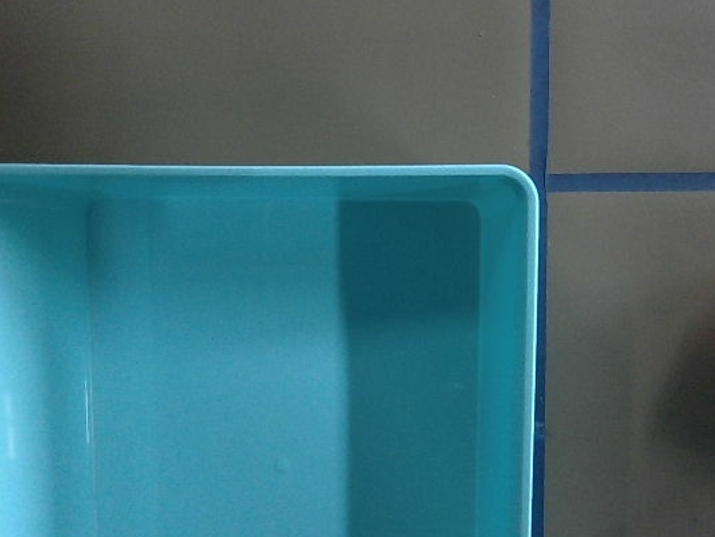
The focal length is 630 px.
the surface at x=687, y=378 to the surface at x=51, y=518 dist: 35.5 centimeters
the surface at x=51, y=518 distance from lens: 34.8 centimeters
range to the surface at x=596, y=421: 34.4 centimeters
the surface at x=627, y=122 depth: 33.0 centimeters
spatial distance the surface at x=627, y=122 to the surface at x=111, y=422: 33.2 centimeters
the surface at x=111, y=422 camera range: 36.5 centimeters
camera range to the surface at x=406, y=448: 35.2 centimeters
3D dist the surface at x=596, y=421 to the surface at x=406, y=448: 10.7 centimeters
